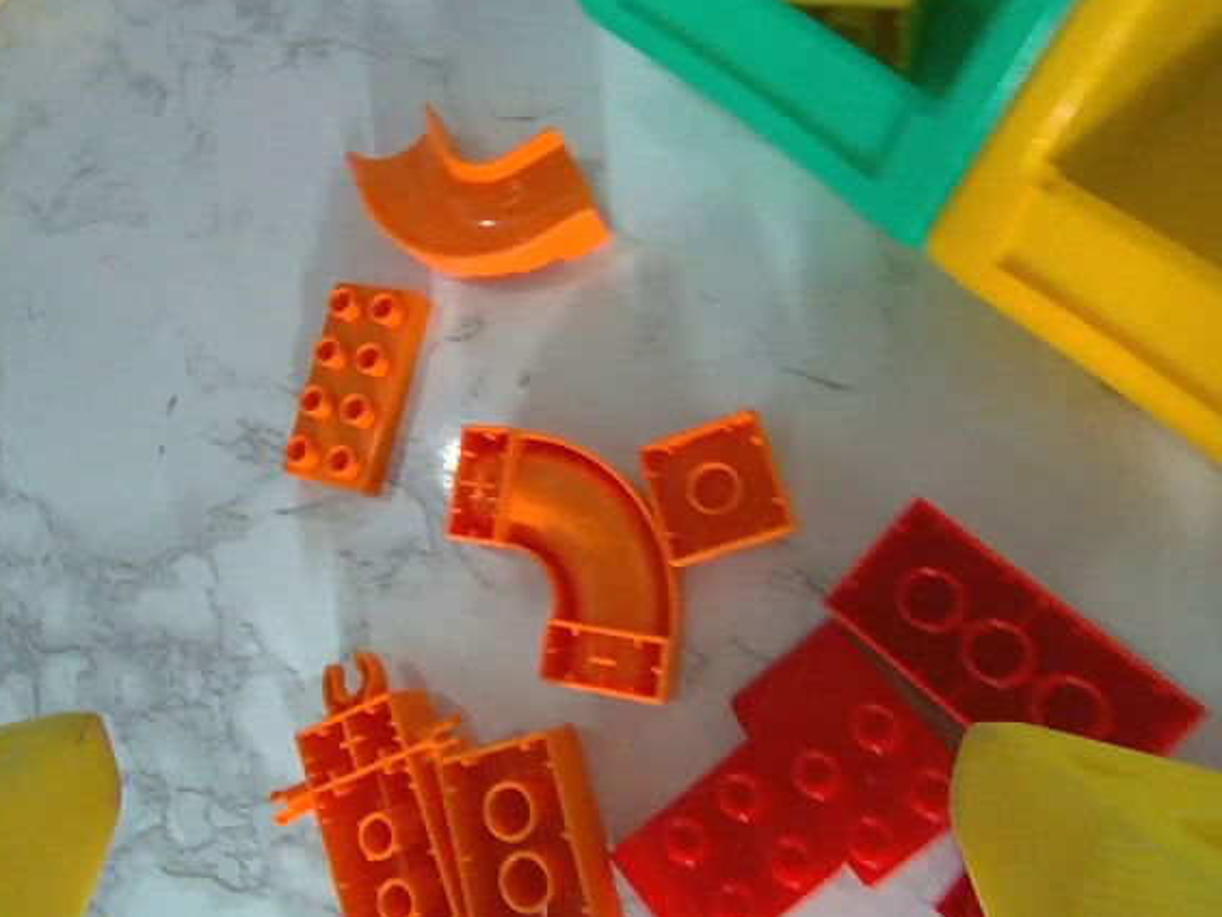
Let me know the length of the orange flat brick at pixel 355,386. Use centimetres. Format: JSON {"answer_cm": 6.2}
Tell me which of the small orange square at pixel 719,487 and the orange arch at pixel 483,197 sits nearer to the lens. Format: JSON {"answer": "small orange square"}
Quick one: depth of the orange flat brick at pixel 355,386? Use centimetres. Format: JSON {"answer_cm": 26.1}
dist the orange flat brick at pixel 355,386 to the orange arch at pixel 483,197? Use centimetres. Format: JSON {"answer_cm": 6.9}
